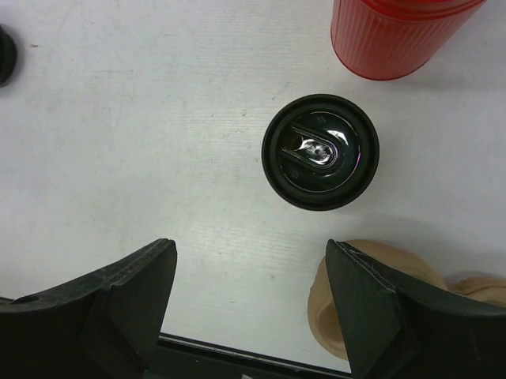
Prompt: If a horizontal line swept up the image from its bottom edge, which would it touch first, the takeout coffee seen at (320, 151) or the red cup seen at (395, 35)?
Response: the takeout coffee

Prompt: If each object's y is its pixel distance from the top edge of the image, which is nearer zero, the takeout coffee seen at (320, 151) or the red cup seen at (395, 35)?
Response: the red cup

